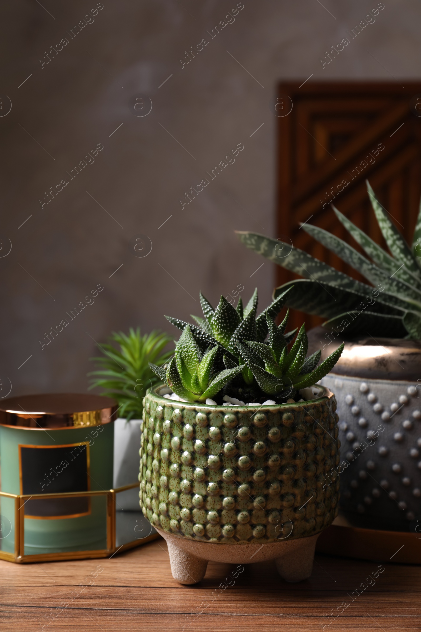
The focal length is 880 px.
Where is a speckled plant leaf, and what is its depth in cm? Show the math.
Position in the image: (301, 262)
Edge pixels: (236, 232), (365, 291)
Size in the image = √((365 - 236)² + (291 - 232)²) = 142 px
Actual size ≈ 10.4 cm
Depth = focal length · actual size / size in the image = 880 · 10.4 / 142 = 64.5 cm
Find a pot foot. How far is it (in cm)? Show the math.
Position in the image: (297, 560)
Edge pixels: (285, 579), (317, 533)
Size in the image = √((317 - 285)² + (579 - 533)²) = 56 px
Actual size ≈ 3.5 cm
Depth = focal length · actual size / size in the image = 880 · 3.5 / 56 = 55.0 cm
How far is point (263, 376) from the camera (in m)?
0.523
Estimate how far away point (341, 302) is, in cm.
61.9
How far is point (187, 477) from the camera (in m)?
0.523
